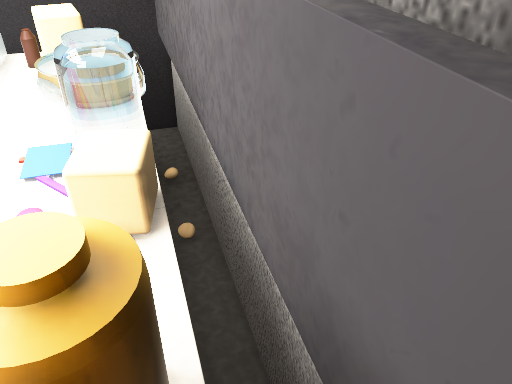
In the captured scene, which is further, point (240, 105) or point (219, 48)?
point (219, 48)

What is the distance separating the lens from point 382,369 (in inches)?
20.92

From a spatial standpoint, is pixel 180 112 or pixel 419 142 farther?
pixel 180 112

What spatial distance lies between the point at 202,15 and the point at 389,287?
1.054 meters

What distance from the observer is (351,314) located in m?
0.594

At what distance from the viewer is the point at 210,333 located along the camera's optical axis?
1.733 meters

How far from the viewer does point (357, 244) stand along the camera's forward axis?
21.35 inches

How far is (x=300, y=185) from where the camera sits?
27.75 inches

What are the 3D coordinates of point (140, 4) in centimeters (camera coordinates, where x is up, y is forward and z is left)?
(121.6, 275.1, 74.9)

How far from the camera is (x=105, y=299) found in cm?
45.3

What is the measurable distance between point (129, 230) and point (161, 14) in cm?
170.5

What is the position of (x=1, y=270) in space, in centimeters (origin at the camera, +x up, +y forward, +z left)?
(-7.9, 42.7, 25.6)

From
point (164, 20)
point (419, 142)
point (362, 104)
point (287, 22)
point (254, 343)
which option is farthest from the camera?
point (164, 20)

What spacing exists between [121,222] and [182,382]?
44.5 centimetres

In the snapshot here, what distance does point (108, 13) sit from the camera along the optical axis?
2.724 m

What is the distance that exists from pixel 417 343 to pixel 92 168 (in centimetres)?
78.6

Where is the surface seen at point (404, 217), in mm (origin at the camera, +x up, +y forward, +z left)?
(-26, 433, -152)

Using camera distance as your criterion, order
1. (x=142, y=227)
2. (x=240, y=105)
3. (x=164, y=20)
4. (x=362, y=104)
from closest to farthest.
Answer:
1. (x=362, y=104)
2. (x=240, y=105)
3. (x=142, y=227)
4. (x=164, y=20)

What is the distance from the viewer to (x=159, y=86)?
10.110 ft

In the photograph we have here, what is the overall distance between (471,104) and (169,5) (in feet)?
6.272

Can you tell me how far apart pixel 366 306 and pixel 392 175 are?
0.195 m

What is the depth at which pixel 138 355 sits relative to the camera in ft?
1.638

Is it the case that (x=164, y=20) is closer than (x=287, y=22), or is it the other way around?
(x=287, y=22)
